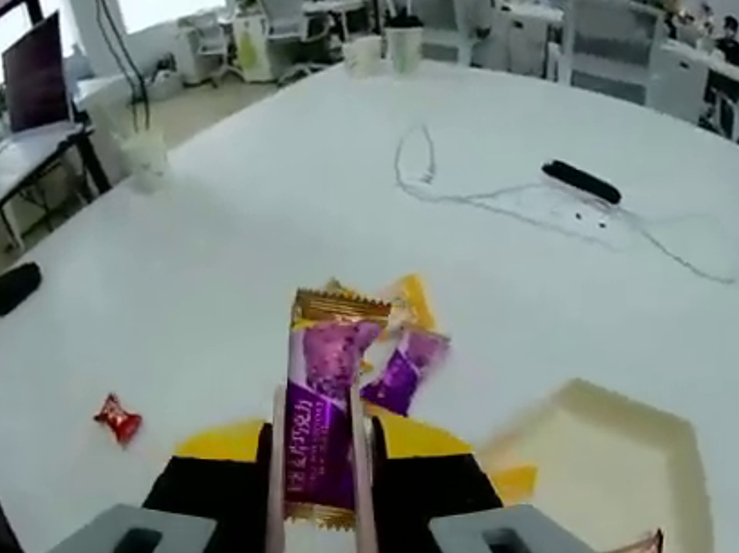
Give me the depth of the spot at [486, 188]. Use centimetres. 45.8 centimetres
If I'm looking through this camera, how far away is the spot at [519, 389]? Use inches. 10.6 inches
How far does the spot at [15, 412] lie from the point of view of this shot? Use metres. 0.244 metres
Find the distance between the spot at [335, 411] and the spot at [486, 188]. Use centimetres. 40.3 centimetres
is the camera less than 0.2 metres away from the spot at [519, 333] No
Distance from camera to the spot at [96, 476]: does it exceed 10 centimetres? Yes
